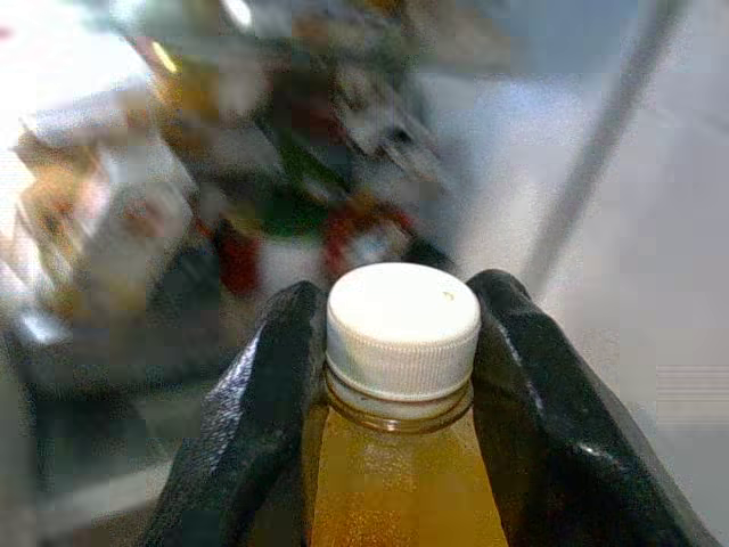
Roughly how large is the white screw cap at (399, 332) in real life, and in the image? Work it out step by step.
Real size ≈ 2.5 cm
Edges: (327, 332), (477, 332)
Size in pixels = 477 − 327 = 150 px
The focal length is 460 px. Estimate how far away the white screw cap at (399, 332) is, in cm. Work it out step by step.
Depth = focal length × real size / size in pixels = 460 × 2.5 / 150 = 7.7 cm
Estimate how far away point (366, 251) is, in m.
0.540
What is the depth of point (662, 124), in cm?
35.7
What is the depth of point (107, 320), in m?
0.429
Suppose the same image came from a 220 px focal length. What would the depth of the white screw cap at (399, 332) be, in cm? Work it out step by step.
Depth = focal length × real size / size in pixels = 220 × 2.5 / 150 = 3.7 cm
